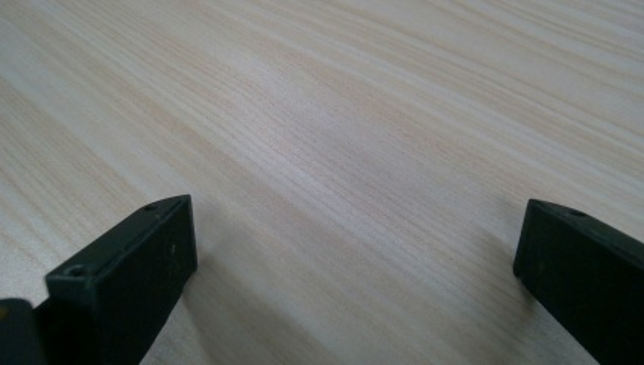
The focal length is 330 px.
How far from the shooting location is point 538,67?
133 millimetres

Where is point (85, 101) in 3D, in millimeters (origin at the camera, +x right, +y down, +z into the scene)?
(-90, -31, 125)

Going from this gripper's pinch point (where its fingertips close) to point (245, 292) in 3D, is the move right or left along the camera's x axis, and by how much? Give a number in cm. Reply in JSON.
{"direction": "left", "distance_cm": 3.1}

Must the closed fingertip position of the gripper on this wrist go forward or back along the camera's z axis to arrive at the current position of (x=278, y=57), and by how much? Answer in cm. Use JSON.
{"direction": "forward", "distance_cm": 2.3}

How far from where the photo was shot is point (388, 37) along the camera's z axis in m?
0.140

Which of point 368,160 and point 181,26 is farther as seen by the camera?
point 181,26

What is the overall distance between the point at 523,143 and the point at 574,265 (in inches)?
2.41

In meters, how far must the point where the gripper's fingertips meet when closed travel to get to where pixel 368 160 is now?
0.016

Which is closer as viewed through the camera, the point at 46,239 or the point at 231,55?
the point at 46,239

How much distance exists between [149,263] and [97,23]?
5.41 inches

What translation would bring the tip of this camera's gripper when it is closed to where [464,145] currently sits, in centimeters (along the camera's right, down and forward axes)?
(4.1, -2.0, 0.4)

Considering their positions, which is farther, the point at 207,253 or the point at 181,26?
the point at 181,26

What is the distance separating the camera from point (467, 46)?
5.44 inches

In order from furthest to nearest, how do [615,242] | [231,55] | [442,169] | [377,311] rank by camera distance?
[231,55]
[442,169]
[377,311]
[615,242]

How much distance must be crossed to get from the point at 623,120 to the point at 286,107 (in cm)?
12.5

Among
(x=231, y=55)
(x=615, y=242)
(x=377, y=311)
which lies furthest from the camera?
(x=231, y=55)

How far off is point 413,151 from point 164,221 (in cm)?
8.2

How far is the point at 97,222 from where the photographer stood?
10.3cm

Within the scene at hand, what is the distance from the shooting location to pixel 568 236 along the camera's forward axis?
69 millimetres

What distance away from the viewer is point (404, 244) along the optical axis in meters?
0.100

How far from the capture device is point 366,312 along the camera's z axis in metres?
0.092

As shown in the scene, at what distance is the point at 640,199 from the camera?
0.350 ft

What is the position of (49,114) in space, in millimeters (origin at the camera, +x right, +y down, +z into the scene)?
(-101, -25, 122)

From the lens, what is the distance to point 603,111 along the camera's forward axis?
0.123 meters

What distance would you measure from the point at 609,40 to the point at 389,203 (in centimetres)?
12.6

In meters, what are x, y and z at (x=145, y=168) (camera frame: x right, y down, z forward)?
(-0.060, -0.005, 0.112)

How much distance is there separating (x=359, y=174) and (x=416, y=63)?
0.188 ft
